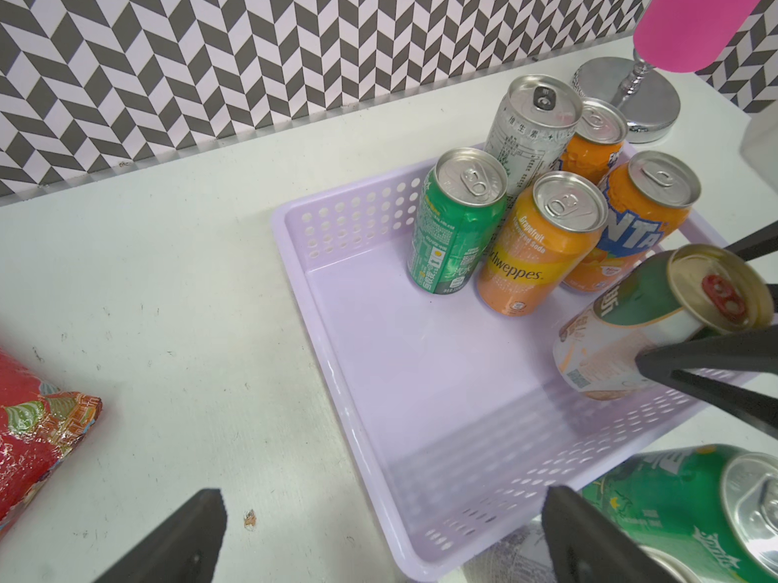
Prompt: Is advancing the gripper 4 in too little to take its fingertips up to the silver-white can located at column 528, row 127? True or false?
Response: true

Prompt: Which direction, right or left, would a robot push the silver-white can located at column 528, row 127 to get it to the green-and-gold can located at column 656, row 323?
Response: right

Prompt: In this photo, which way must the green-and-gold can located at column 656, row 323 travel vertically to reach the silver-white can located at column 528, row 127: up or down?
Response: up

